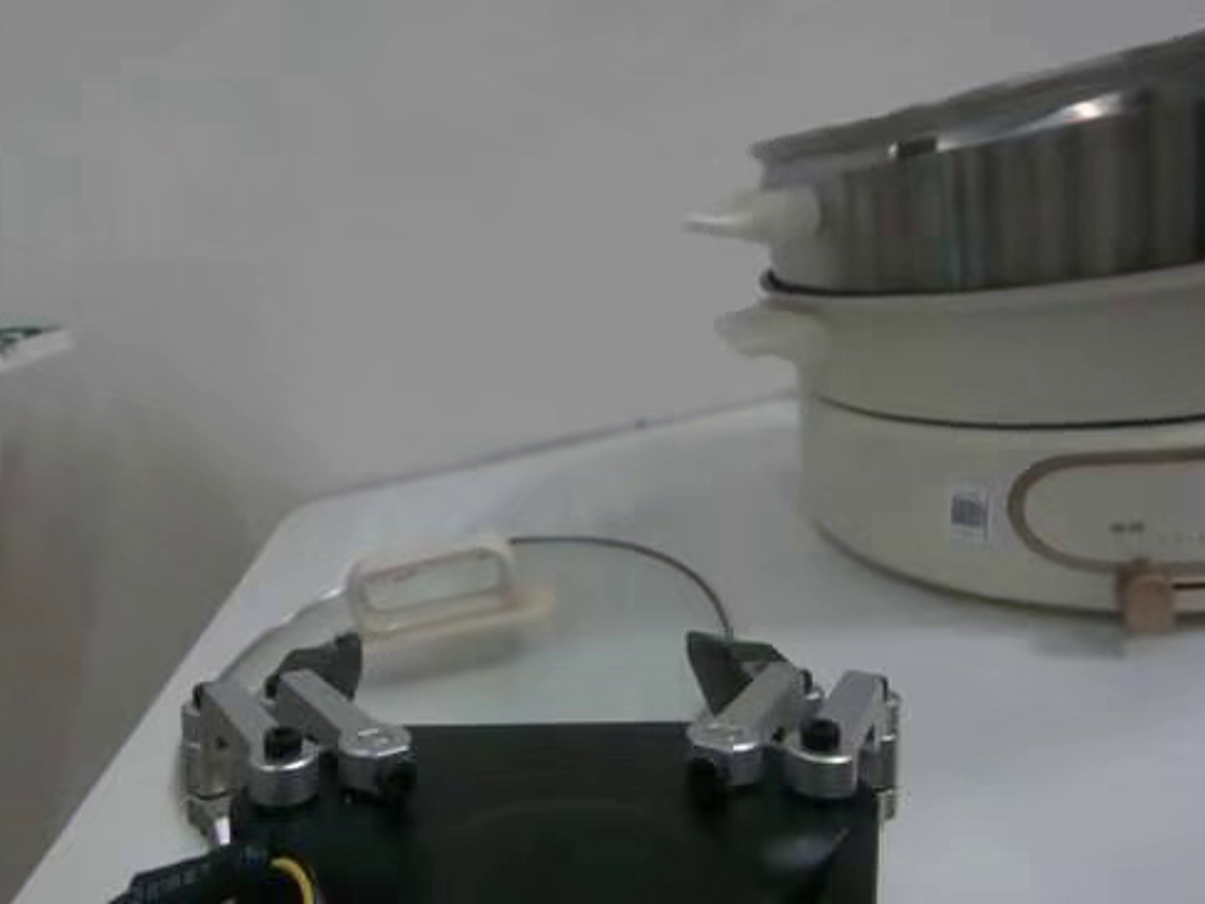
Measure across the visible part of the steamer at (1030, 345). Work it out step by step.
Actual size ~ 21.2 cm
Opposite edges: (970, 93), (1094, 612)
Apparent size = sqrt((1094 - 970)**2 + (612 - 93)**2) = 534 px
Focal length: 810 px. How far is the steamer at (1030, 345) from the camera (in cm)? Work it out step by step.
Depth = focal length * actual size / apparent size = 810 * 21.2 / 534 = 32.2 cm
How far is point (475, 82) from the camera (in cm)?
66.7
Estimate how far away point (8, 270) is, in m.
0.739
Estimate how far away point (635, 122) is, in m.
0.669
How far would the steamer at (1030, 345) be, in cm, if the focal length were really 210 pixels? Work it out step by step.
Depth = focal length * actual size / apparent size = 210 * 21.2 / 534 = 8.3 cm
